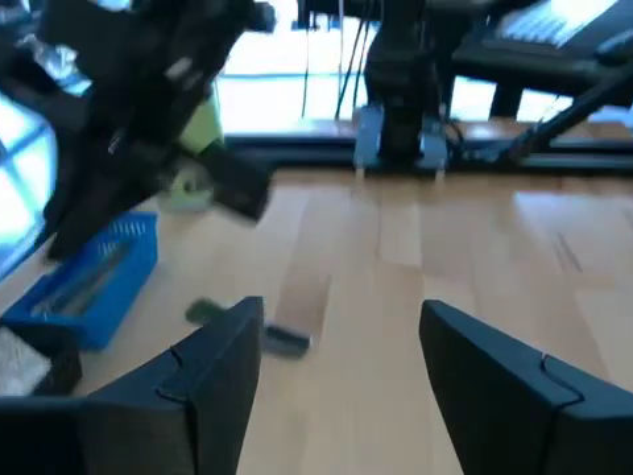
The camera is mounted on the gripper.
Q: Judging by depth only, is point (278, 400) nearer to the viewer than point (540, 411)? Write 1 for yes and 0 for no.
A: 0
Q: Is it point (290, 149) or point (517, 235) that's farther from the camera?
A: point (290, 149)
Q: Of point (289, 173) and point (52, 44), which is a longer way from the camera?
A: point (289, 173)
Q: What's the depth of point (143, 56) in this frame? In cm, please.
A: 18.8
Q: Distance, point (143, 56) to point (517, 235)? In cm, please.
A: 43.4
